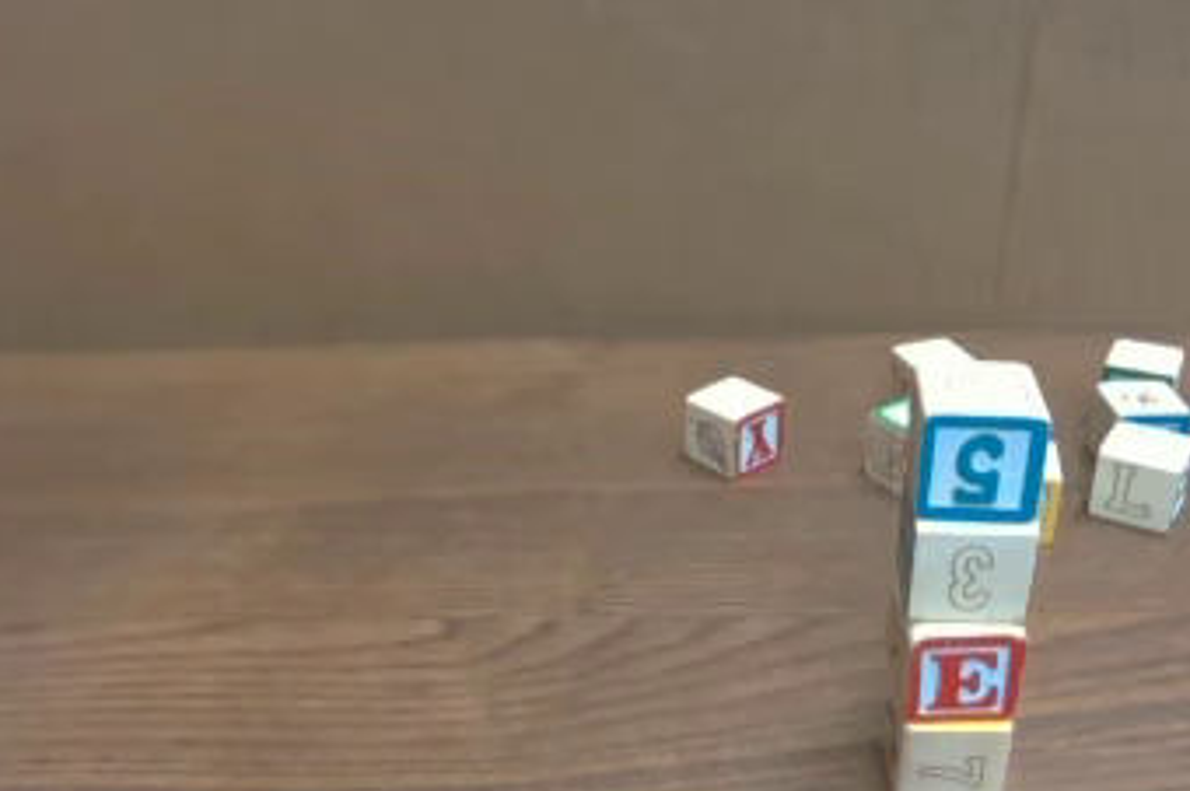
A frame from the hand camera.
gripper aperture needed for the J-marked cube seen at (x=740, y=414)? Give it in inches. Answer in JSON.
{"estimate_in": 1.6}
